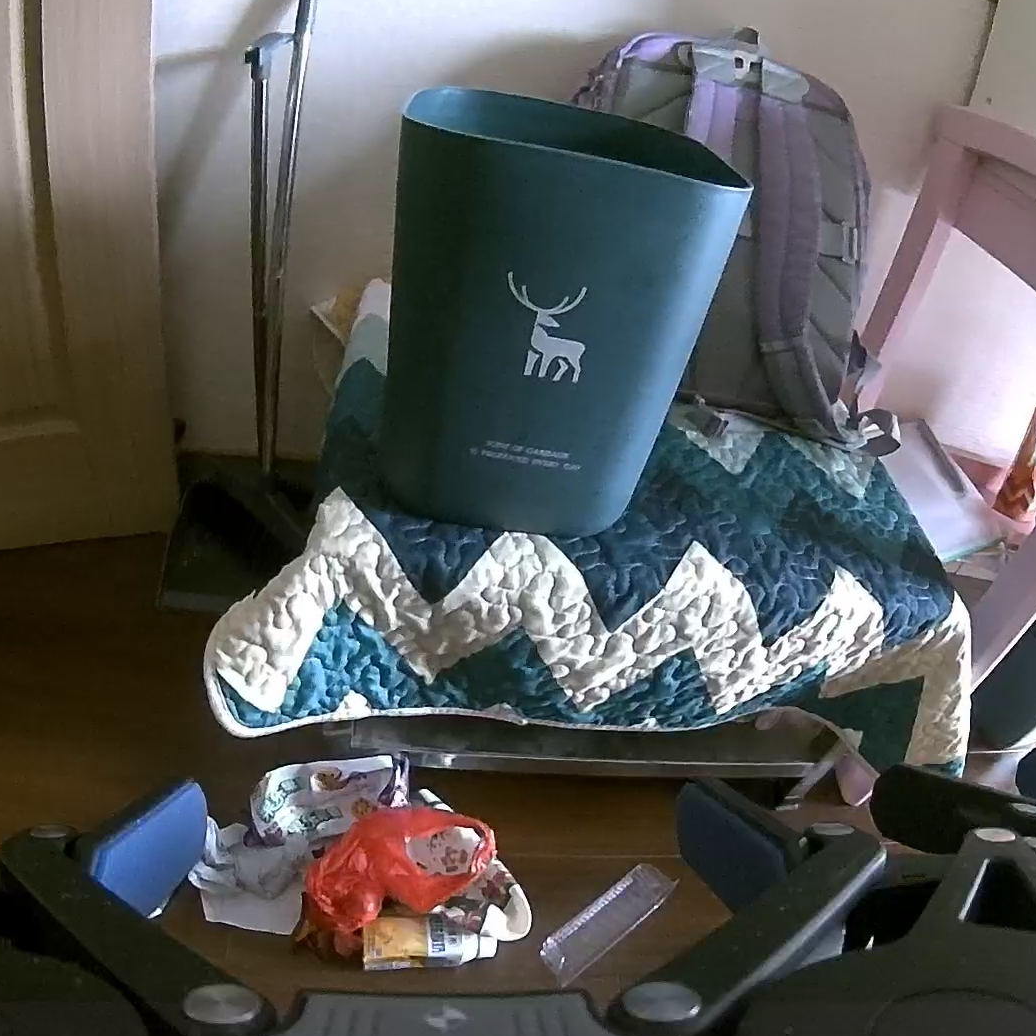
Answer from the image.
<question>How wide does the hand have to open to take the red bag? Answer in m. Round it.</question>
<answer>0.10</answer>
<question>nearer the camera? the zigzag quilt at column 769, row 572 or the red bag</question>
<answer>zigzag quilt</answer>
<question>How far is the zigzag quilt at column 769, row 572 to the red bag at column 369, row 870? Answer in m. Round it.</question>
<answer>0.45</answer>
